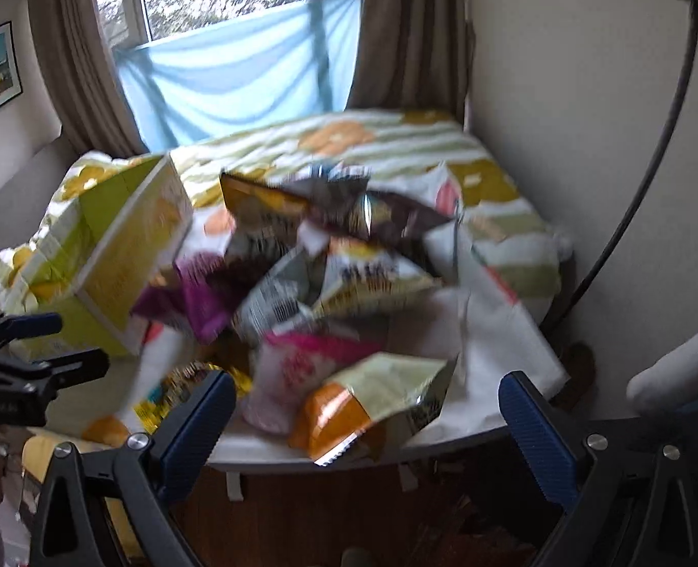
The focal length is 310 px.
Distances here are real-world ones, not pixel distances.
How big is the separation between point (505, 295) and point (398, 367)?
0.463 ft

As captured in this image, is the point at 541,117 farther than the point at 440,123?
No

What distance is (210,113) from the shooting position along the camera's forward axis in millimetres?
1481

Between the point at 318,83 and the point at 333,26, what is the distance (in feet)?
1.134

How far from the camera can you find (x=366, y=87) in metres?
1.336

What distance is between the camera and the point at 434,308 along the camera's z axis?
0.311m

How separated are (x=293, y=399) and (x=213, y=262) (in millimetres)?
174

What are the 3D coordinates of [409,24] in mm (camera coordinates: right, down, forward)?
(263, -1217, 1076)

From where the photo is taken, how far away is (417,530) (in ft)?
2.172

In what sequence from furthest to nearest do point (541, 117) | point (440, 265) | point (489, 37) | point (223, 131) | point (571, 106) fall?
point (223, 131)
point (489, 37)
point (541, 117)
point (571, 106)
point (440, 265)

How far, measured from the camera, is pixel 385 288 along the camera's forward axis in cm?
28.4

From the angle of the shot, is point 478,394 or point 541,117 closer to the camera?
point 478,394

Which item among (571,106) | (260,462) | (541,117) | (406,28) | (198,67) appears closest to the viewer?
(260,462)

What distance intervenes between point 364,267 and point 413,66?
1.441 meters

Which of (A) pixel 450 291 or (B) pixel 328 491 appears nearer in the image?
(A) pixel 450 291

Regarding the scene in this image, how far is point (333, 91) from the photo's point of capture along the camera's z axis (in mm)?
1504

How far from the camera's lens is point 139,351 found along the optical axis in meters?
0.342

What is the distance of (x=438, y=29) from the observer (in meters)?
1.064

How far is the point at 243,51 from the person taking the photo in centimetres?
125.8

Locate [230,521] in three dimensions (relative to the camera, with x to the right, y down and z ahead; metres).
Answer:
(-0.380, 0.738, 0.713)

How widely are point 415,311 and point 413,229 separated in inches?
3.99

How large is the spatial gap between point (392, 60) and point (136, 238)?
1445 mm

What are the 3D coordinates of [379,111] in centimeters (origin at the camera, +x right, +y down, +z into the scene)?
(13.4, -81.5, 132.4)
